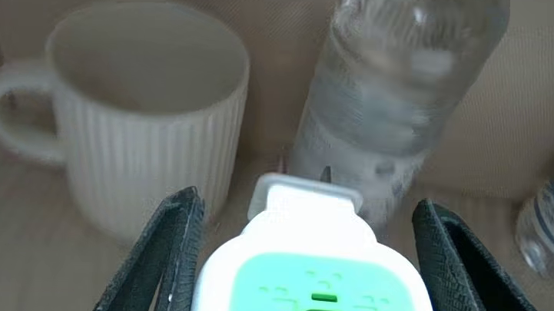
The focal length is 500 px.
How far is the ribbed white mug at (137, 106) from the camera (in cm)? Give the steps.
Physical span ~ 11.3 cm
Edges: (52, 32), (228, 184)
Span in the image = sqrt((228 - 52)**2 + (184 - 32)**2) = 233 px
Distance = focal length * physical span / span in the image = 500 * 11.3 / 233 = 24.2 cm
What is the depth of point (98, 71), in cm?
26.1
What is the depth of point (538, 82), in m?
0.27
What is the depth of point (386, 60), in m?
0.20
